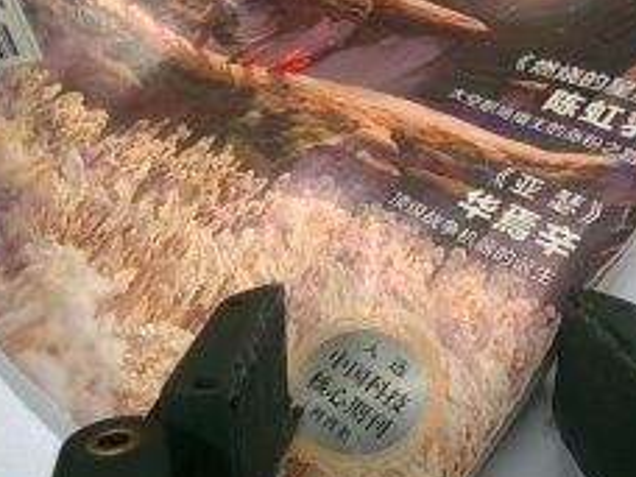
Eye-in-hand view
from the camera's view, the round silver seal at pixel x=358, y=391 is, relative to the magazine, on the right.
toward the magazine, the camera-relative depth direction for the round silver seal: farther
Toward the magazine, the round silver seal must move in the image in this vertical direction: up.
